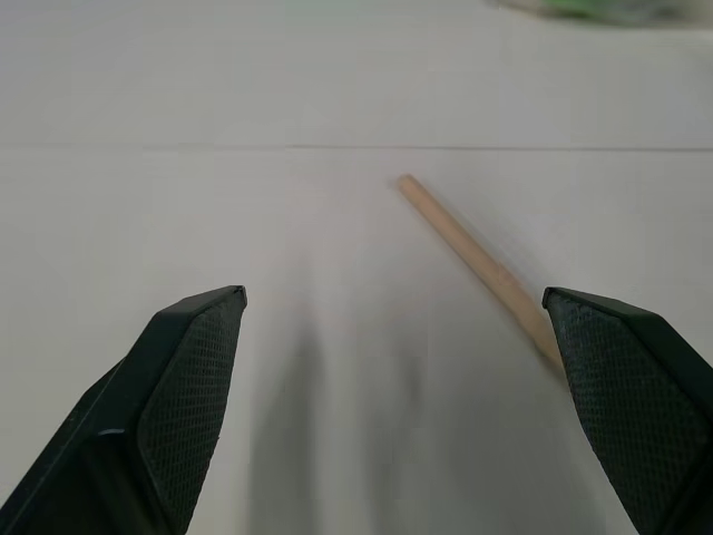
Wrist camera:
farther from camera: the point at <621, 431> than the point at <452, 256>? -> nope
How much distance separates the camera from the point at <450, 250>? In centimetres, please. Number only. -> 16.9
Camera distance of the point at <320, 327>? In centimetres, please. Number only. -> 14.8
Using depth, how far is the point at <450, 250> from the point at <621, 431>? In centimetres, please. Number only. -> 10.2
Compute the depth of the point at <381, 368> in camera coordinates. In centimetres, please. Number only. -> 13.6
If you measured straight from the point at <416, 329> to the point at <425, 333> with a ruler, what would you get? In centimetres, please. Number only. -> 0.3
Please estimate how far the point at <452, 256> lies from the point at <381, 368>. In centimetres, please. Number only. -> 5.5
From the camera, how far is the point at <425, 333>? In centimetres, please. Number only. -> 14.4
